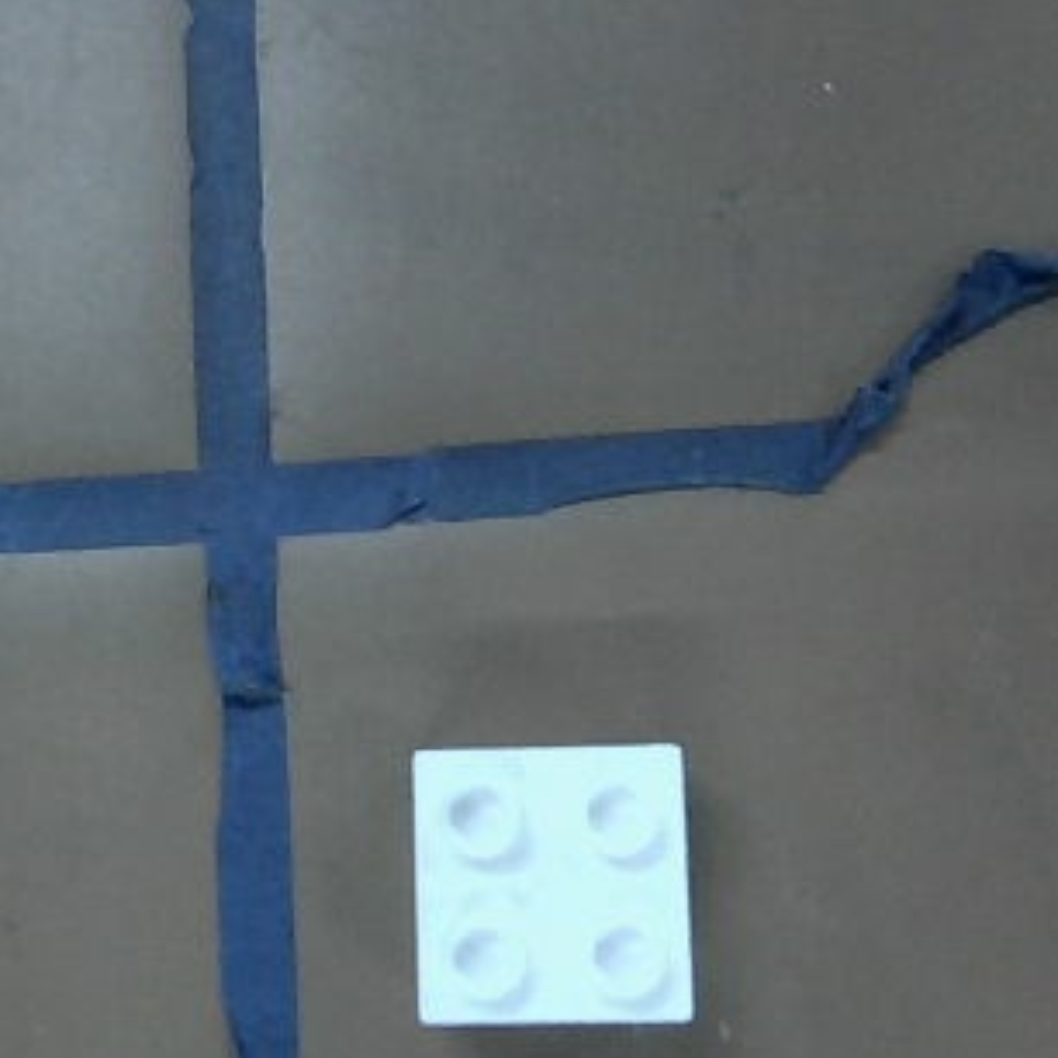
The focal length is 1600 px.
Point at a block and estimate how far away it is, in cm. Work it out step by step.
Location: (548, 852)
Endpoints: (550, 747), (556, 1020)
Size in pixels = sqrt((556 - 550)**2 + (1020 - 747)**2) = 273 px
Actual size ~ 3.2 cm
Depth = focal length * actual size / size in pixels = 1600 * 3.2 / 273 = 18.8 cm
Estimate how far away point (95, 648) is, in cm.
21.7
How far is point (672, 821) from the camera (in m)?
0.188
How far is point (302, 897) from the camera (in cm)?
21.0
